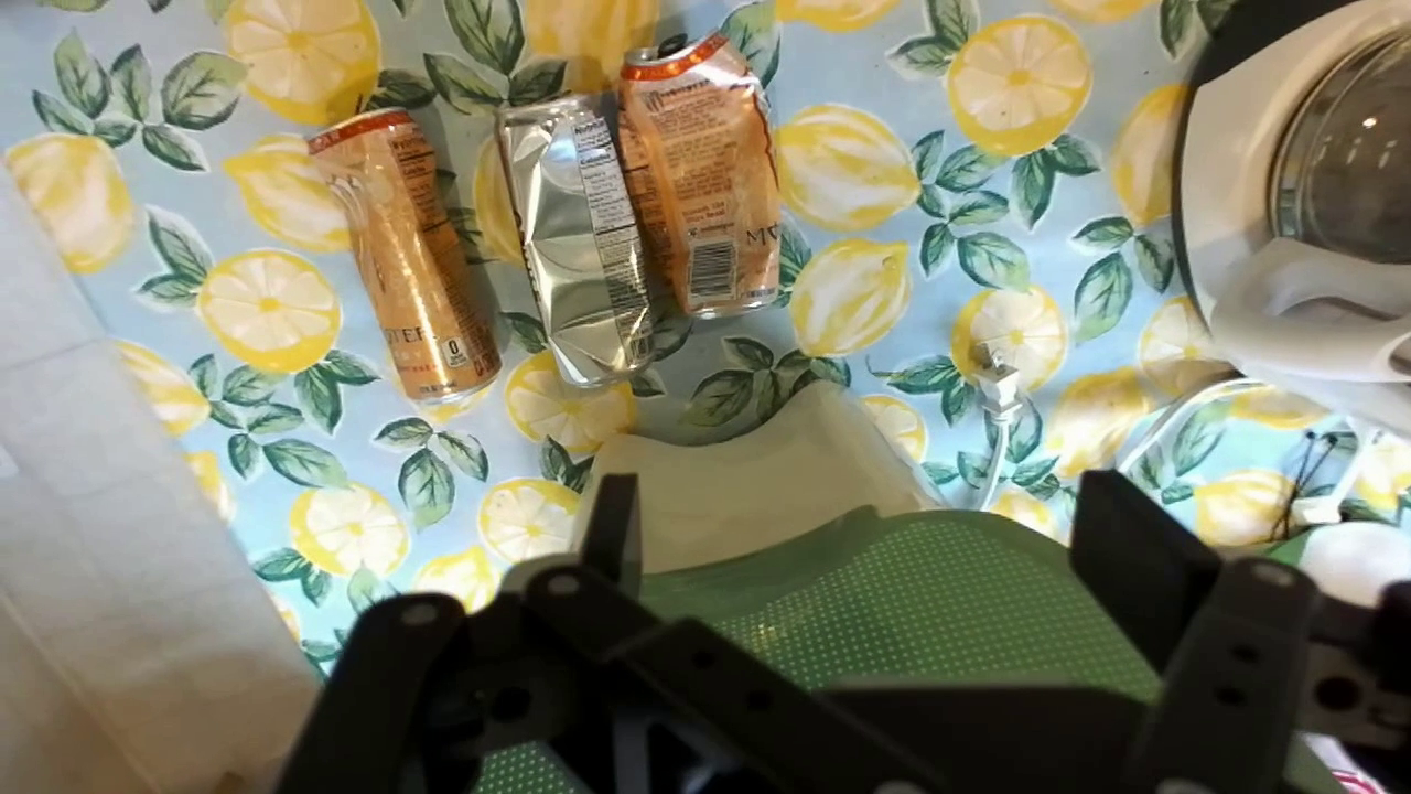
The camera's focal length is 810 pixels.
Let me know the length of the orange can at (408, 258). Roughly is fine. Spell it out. fifteen centimetres
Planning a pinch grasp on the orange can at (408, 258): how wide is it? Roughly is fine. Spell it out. five centimetres
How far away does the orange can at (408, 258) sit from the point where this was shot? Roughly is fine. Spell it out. forty-three centimetres
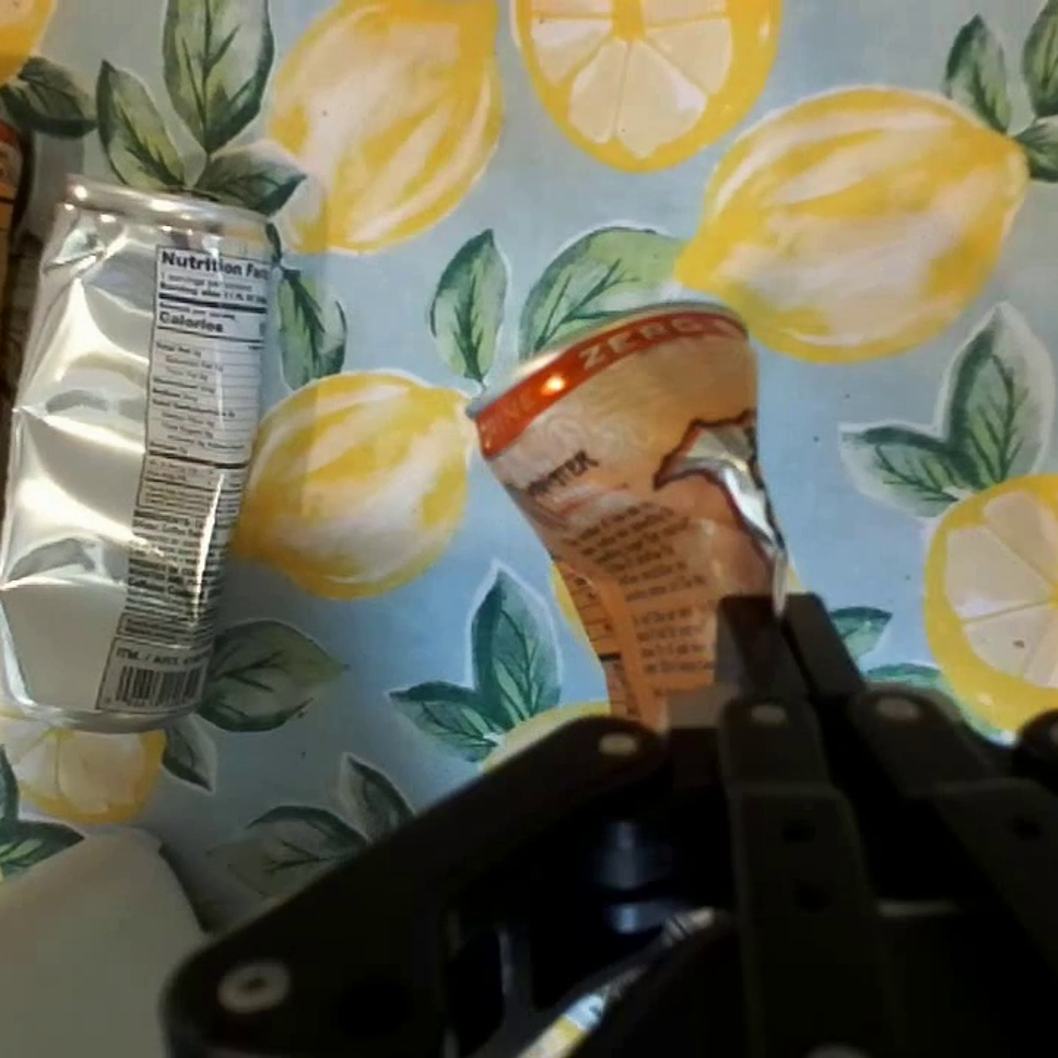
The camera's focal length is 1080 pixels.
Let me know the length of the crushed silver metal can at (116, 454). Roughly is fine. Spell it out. fifteen centimetres
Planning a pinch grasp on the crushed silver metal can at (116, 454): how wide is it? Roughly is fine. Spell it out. seven centimetres
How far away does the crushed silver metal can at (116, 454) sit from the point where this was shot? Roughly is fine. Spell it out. thirty centimetres
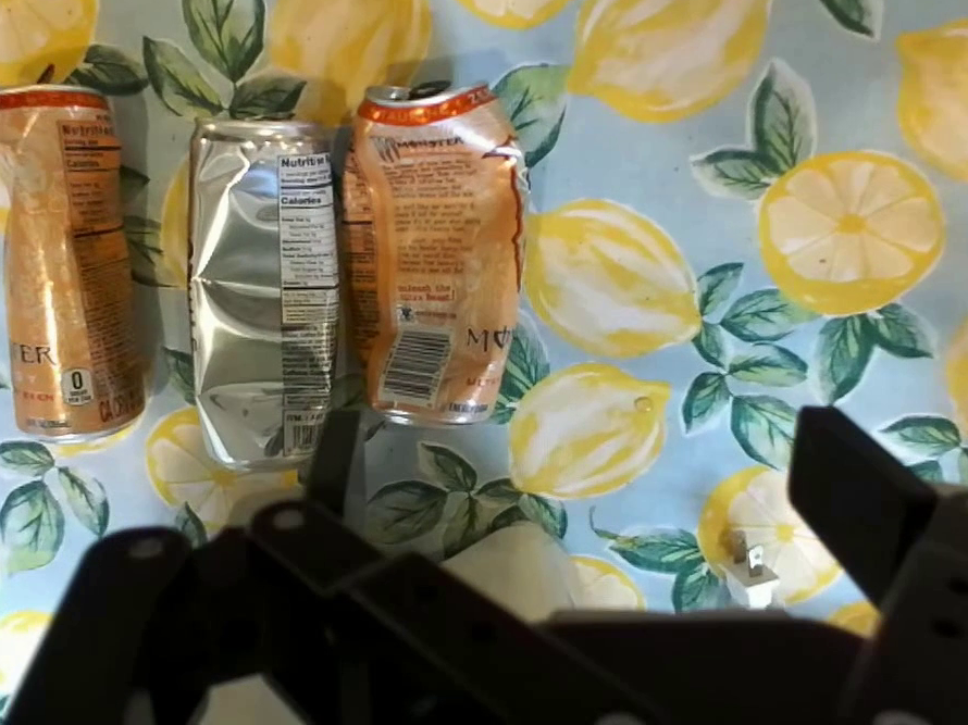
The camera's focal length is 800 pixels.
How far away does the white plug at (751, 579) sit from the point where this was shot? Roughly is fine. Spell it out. thirty-nine centimetres
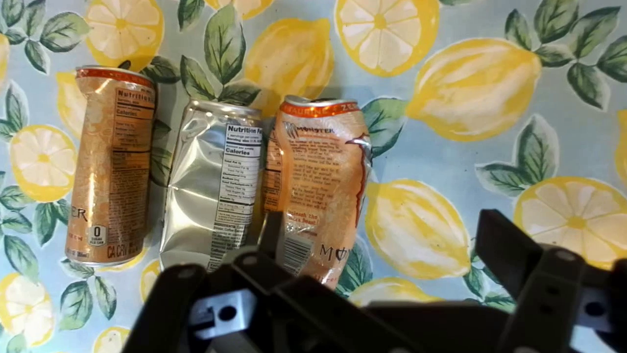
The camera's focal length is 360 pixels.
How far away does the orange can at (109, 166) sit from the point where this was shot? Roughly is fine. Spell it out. twenty-seven centimetres
